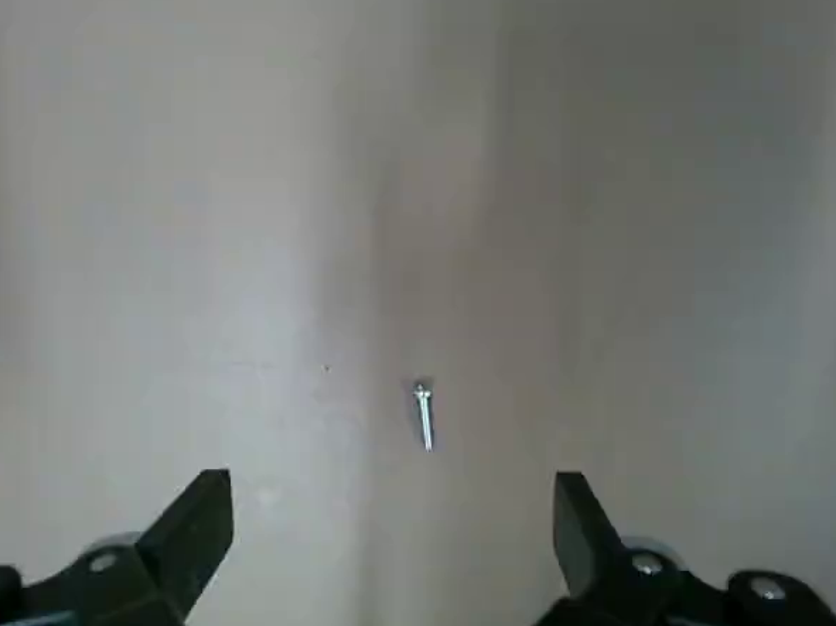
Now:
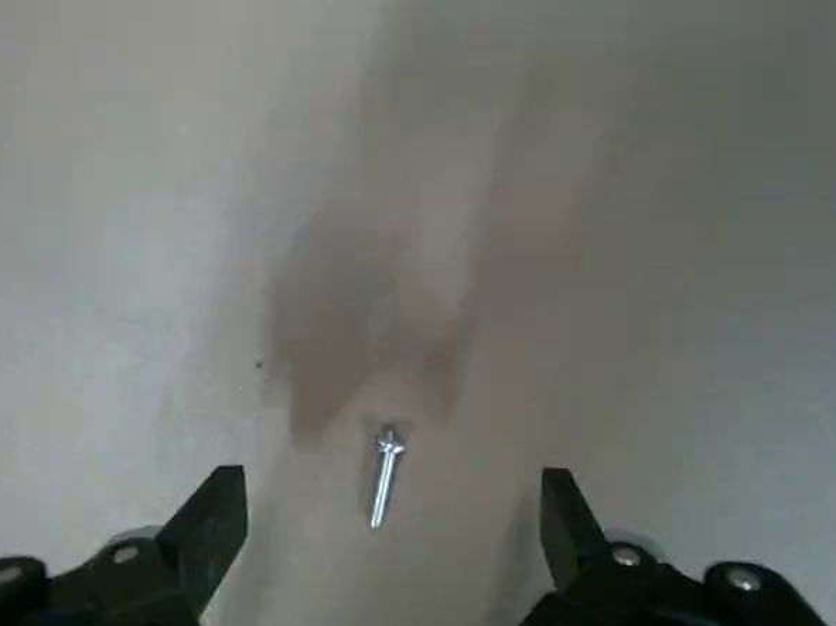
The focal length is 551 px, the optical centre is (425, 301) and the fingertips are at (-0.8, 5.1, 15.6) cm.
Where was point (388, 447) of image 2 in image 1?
[420, 394]
